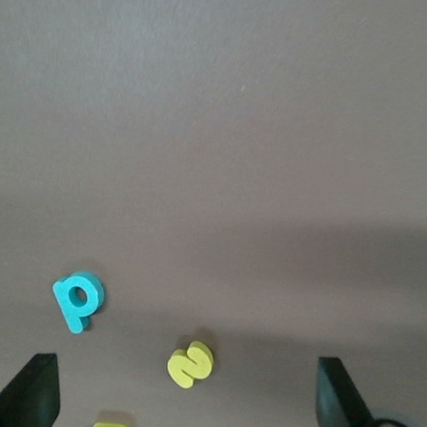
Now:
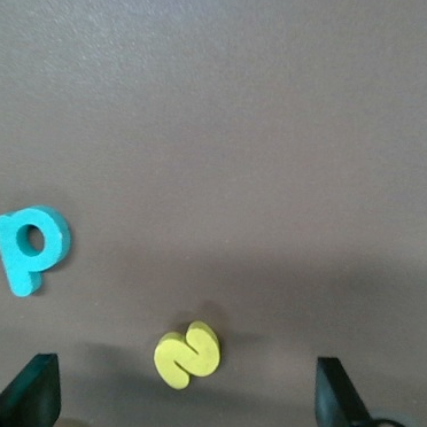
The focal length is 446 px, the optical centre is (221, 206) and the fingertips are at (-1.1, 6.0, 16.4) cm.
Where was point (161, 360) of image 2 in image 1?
[172, 369]
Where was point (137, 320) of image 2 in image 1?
[155, 343]
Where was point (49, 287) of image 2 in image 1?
[94, 325]
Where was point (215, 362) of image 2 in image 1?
[209, 368]
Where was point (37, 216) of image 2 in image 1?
[80, 280]
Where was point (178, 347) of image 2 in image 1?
[183, 360]
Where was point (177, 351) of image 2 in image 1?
[182, 363]
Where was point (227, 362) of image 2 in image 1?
[220, 367]
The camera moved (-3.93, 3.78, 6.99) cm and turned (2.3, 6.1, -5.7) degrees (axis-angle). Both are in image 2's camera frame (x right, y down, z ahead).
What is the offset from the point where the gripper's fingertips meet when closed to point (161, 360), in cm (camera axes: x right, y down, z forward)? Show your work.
In image 1: (172, 369)
Lens distortion: small
With the camera's turn undone = (172, 369) rotated by (-2.3, -6.1, 5.7) degrees = (105, 385)
Parallax in x = 105 - 161 = -56 px
Pixels from centre = 105 - 221 = -116 px
Depth = (focal length * move right - pixels from centre * move ahead) / parallax = (446 * (-3.93) - (-116) * 6.99) / (-56) = (-1752.78 - (-810.84)) / (-56) = -941.94 / (-56) = 16.8 cm
Right of the camera = (x - centre x) * depth / focal length = (161 - 221) * 16.8 / 446 = -2.3 cm
Down from the camera = (y - centre y) * depth / focal length = (360 - 206) * 16.8 / 446 = 5.8 cm
From the fingertips = (right, down, depth) - fingertips = (-2.3, 5.8, 16.8) - (-1.1, 6.0, 16.4) = (-1.2, -0.2, 0.4) cm
Is that point where the fingertips would close? yes
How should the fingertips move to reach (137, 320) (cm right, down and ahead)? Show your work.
In image 1: (155, 343)
Lens distortion: small
With the camera's turn undone = (155, 343) rotated by (-2.3, -6.1, 5.7) degrees = (90, 356)
Parallax in x = 90 - 137 = -47 px
Pixels from centre = 90 - 221 = -131 px
Depth = (focal length * move right - pixels from centre * move ahead) / parallax = (446 * (-3.93) - (-131) * 6.99) / (-47) = (-1752.78 - (-915.69)) / (-47) = -837.09 / (-47) = 17.8 cm
Right of the camera = (x - centre x) * depth / focal length = (137 - 221) * 17.8 / 446 = -3.4 cm
Down from the camera = (y - centre y) * depth / focal length = (320 - 206) * 17.8 / 446 = 4.5 cm
From the fingertips = (right, down, depth) - fingertips = (-3.4, 4.5, 17.8) - (-1.1, 6.0, 16.4) = (-2.3, -1.5, 1.4) cm
Is that point where the fingertips would close? maybe
